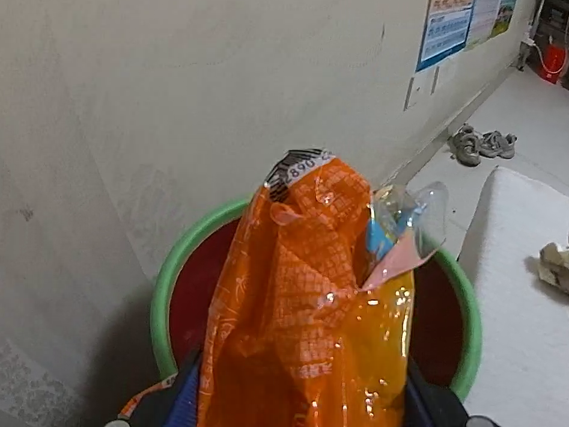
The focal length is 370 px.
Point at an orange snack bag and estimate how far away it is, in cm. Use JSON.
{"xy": [309, 366], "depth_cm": 8.5}
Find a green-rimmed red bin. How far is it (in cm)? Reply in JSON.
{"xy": [171, 282], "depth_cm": 26.3}
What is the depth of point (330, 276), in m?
0.094
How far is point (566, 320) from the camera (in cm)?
28.6
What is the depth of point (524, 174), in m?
1.165
